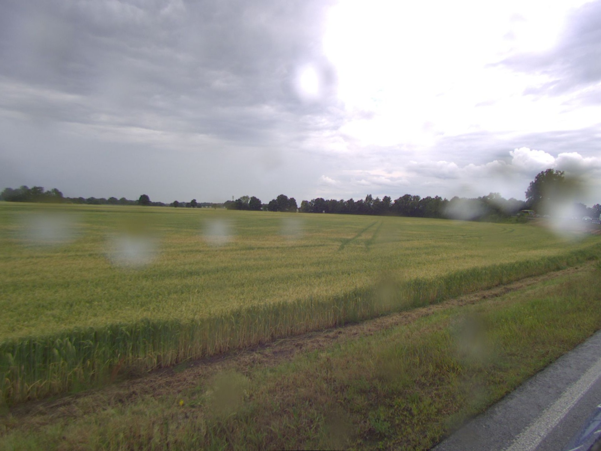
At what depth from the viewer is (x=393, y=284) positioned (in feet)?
30.1

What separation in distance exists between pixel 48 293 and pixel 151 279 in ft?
8.10

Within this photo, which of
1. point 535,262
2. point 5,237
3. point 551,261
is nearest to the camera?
point 535,262

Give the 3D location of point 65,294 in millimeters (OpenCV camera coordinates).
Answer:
(-4996, 1407, 8101)

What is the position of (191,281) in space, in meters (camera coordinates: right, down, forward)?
(-2.77, 1.37, 9.54)

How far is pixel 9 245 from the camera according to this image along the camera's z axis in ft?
63.8

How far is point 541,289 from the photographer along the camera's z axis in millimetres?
9506

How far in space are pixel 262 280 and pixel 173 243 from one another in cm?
1350

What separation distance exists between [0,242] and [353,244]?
20.4 m

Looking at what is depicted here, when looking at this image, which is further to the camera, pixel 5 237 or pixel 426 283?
pixel 5 237

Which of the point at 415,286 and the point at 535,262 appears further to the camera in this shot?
the point at 535,262

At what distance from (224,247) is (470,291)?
1316cm

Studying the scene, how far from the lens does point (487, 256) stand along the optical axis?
732 inches

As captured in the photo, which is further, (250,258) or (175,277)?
(250,258)

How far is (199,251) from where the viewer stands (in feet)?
60.5

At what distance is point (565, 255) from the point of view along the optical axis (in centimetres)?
1909

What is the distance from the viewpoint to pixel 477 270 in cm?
1221

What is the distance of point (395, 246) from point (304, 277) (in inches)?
599

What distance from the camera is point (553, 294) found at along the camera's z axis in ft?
27.6

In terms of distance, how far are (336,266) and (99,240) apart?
1664cm

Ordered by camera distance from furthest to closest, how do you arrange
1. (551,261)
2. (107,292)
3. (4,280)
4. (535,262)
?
(551,261) → (535,262) → (4,280) → (107,292)

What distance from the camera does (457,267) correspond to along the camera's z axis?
12.5 m

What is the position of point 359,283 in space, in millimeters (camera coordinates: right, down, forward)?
(1498, 1415, 9421)
